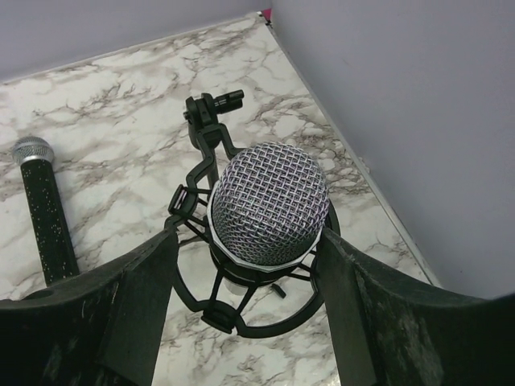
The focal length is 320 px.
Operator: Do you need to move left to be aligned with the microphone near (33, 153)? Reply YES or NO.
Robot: YES
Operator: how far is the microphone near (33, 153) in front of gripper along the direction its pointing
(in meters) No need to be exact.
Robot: Close to 0.26m.
